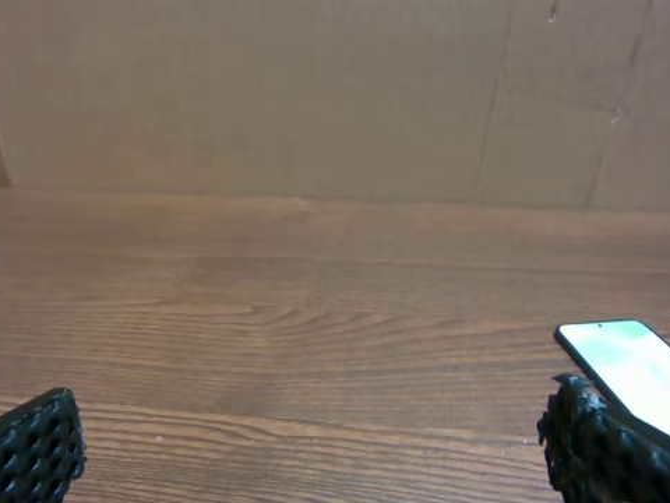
> How far is the point at [236, 42] from where the picture was taken?
Roughly 536 mm from the viewpoint.
> For the point at [133, 372] and the point at [405, 55], whose distance to the camera is larger?
The point at [405, 55] is farther.
> Quick one: the point at [218, 228] nearer the lens than the point at [177, 288]?
no
> Estimate the camera's range to the point at [212, 25].
Its depth is about 527 mm.
> Between the point at [133, 372] and the point at [177, 288], what's the distance?
That's roughly 111 mm.
